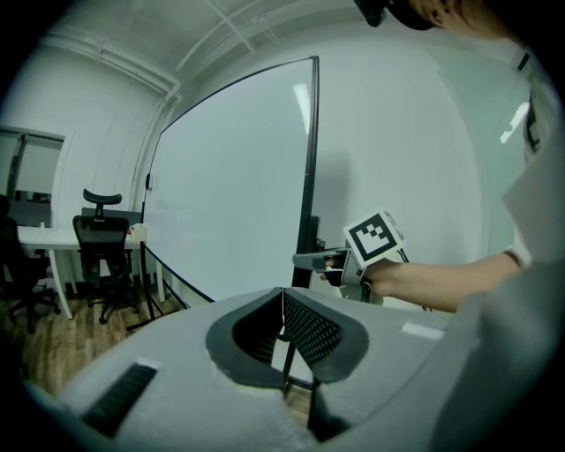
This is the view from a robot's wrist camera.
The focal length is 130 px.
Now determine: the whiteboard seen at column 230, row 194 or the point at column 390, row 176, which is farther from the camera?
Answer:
The point at column 390, row 176.
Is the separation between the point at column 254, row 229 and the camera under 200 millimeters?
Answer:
No.
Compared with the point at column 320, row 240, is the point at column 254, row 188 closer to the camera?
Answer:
No.
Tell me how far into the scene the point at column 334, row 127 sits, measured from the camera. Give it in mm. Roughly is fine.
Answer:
581 millimeters.
